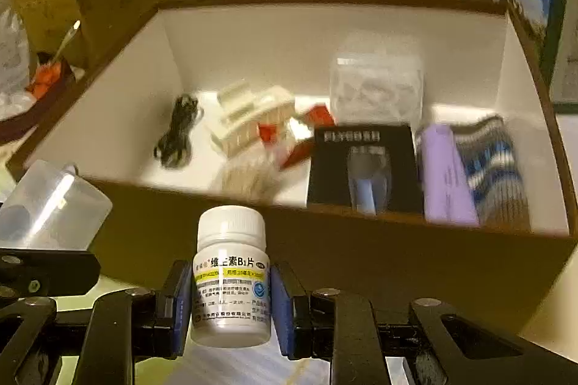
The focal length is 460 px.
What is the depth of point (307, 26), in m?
0.40
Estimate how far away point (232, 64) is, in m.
0.46
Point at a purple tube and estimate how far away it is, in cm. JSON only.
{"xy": [450, 202], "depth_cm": 28.9}
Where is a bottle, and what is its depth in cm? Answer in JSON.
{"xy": [229, 315], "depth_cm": 12.3}
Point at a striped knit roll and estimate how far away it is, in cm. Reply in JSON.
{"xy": [483, 144], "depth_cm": 31.8}
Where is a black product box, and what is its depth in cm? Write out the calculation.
Location: (365, 168)
Endpoints: (310, 169), (417, 169)
Size in the image = 417 - 310 = 107 px
Physical size: about 7.8 cm
Distance from the camera = focal length * physical size / size in the image = 460 * 7.8 / 107 = 33.5 cm
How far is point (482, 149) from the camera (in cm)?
31.6
